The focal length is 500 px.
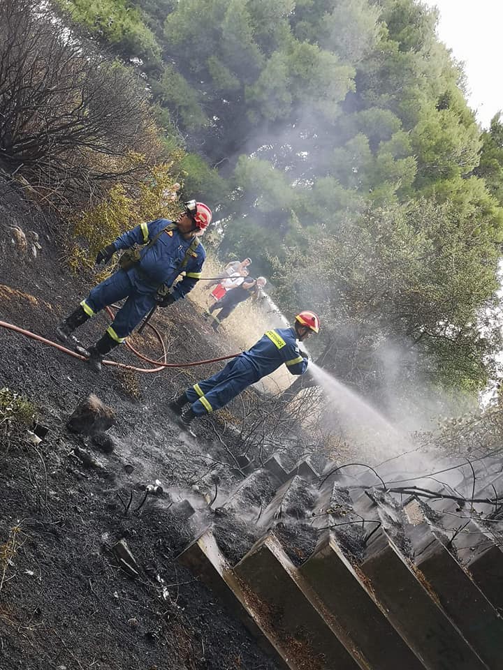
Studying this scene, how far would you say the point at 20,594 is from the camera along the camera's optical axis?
2.42m

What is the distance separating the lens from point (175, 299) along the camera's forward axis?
5.47m

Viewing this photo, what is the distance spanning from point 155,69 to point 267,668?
19.1 metres

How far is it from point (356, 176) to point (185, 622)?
54.4 ft

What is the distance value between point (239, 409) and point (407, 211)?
741 cm

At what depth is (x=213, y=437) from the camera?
235 inches

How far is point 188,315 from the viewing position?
10547 mm

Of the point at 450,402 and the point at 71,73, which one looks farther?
the point at 450,402

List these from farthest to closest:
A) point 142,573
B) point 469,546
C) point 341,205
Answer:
point 341,205 → point 469,546 → point 142,573

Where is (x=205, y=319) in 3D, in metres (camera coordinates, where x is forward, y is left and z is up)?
(11.98, 1.12, 0.38)

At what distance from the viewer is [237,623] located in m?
3.17

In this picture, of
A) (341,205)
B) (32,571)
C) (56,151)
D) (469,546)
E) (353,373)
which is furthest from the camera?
(341,205)

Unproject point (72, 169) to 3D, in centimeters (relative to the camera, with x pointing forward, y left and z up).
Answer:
(716, 258, 238)

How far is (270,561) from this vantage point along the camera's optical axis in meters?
3.22

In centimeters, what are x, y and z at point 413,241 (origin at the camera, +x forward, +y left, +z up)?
(1078, -351, 202)

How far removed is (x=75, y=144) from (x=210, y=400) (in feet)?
13.5

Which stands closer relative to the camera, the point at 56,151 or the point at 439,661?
the point at 439,661

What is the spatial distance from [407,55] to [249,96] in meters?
5.85

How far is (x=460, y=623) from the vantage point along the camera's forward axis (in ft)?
11.0

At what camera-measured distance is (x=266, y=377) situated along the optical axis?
12.5 meters

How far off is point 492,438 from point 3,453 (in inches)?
211

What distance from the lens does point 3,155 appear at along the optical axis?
6.62 metres

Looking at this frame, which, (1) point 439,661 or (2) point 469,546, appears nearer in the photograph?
(1) point 439,661
